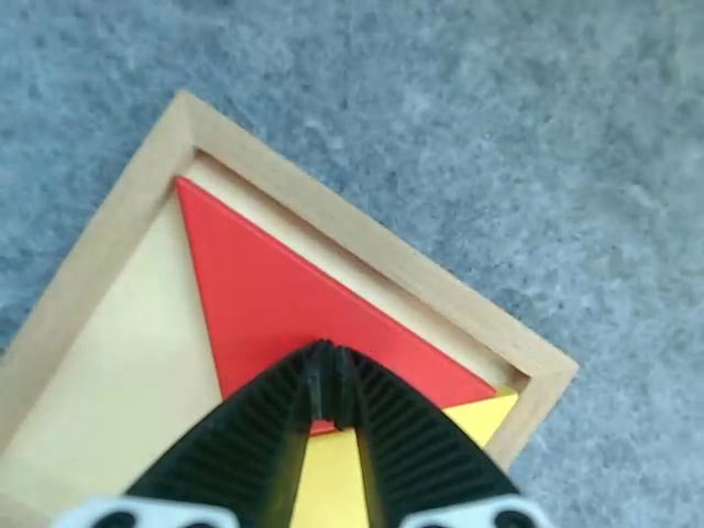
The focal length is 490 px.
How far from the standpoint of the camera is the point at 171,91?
0.125 m

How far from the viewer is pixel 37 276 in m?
0.129

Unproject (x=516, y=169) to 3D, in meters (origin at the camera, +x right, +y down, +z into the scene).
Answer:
(0.040, -0.025, 0.131)

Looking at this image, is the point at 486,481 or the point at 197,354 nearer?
the point at 486,481

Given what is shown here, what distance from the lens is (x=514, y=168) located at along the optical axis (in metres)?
0.131

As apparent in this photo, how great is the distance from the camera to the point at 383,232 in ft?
0.401

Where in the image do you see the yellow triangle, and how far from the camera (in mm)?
(331, 484), 131 mm

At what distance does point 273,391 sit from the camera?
10.2cm

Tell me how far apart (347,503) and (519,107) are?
11.3 centimetres

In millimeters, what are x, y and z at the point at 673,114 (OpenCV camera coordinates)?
(81, -39, 131)

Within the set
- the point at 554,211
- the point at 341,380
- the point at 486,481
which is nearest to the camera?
the point at 486,481

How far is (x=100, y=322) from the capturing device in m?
0.125

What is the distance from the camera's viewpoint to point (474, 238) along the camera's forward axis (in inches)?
5.23

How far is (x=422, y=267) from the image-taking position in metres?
0.124

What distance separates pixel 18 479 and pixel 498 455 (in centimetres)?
12.4

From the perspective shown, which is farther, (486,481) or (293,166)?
(293,166)

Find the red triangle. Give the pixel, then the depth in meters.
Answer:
[276, 298], 0.122 meters

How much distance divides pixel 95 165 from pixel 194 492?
0.289 ft

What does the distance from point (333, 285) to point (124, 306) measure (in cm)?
5.3

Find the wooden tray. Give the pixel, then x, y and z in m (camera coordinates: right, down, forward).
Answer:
(363, 248), at (0.000, -0.004, 0.124)
